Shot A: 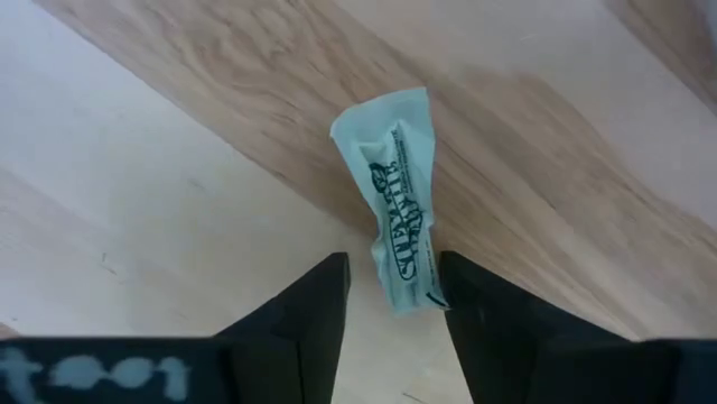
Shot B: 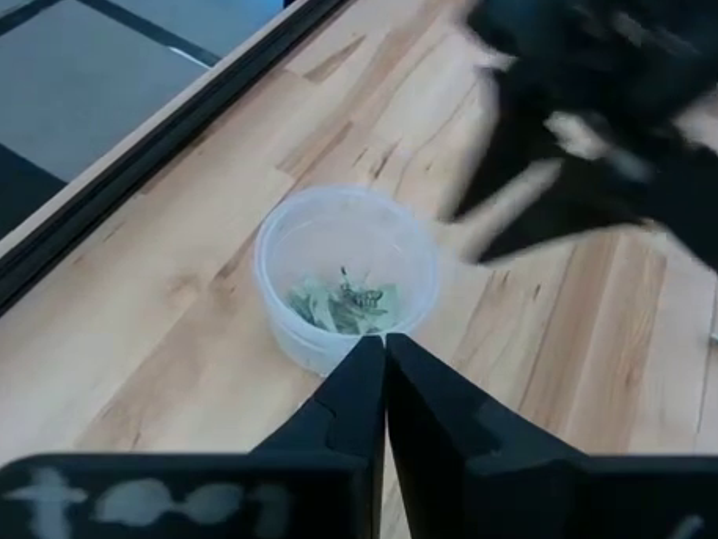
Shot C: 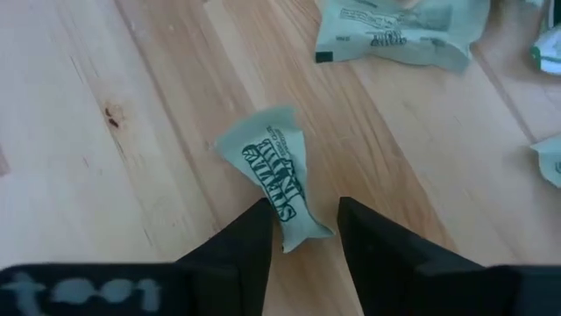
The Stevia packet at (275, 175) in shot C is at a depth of 0.101 m.
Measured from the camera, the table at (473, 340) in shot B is 0.372 m away.
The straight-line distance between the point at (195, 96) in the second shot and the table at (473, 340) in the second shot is 0.311 m.
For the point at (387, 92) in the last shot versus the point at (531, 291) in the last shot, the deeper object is the point at (387, 92) in the last shot.
